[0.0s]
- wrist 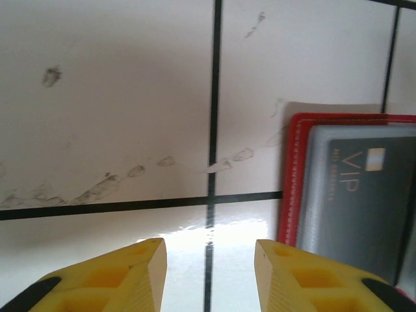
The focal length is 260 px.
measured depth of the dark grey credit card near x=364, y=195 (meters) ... 0.130
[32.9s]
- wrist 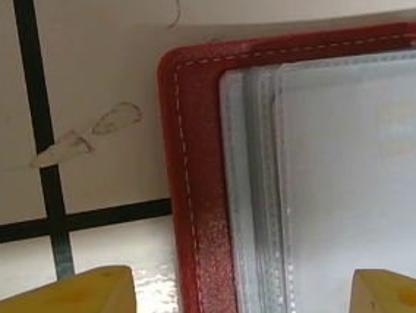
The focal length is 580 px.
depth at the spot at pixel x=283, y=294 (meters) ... 0.132
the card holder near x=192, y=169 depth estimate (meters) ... 0.122
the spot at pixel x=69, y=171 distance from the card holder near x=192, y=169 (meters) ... 0.026
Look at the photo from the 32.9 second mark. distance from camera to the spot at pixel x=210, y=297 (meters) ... 0.130
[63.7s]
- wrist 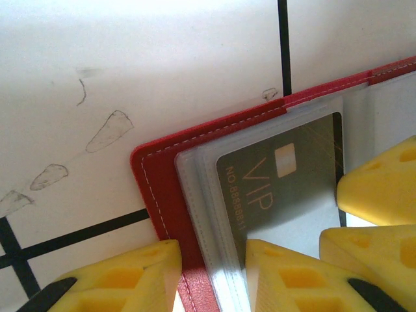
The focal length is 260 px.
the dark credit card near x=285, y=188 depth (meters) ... 0.095
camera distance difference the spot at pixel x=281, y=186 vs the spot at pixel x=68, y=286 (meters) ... 0.034
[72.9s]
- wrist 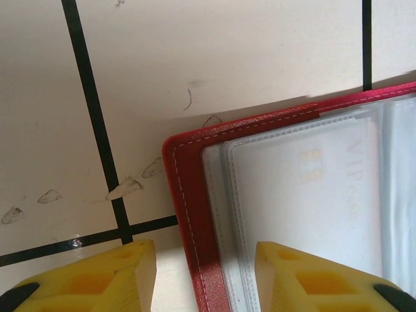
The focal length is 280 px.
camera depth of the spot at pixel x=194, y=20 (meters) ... 0.089
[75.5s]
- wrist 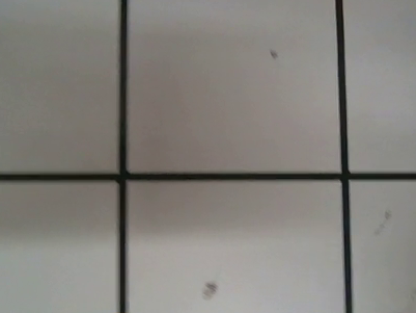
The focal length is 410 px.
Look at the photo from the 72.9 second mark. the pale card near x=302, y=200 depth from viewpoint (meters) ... 0.103
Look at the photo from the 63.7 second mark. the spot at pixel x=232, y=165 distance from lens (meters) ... 0.083
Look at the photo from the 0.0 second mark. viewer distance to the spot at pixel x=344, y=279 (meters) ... 0.063
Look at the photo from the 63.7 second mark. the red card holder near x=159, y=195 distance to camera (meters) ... 0.083
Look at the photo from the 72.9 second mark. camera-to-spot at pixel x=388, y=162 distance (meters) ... 0.108
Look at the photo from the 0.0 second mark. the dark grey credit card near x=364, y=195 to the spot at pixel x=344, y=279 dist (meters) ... 0.083
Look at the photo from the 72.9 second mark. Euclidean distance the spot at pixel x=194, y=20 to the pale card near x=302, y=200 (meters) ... 0.072
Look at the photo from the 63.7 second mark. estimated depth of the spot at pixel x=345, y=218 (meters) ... 0.114
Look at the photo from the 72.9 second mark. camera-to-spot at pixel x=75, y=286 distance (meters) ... 0.069
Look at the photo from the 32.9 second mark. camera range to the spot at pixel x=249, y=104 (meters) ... 0.121
